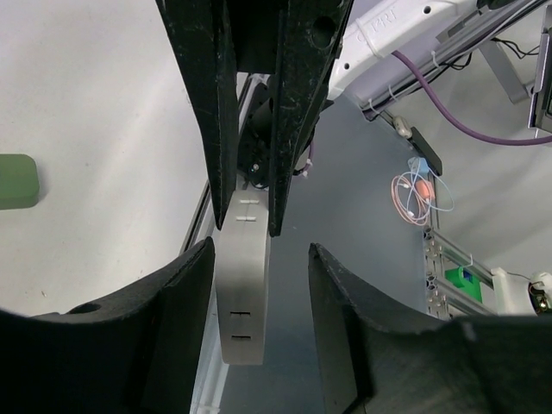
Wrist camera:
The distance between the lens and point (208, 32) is 99 mm.
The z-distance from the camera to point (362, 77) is 770 mm.
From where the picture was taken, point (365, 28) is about 397 mm away.
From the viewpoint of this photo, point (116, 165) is 404 mm away.
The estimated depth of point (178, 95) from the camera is 495 mm.
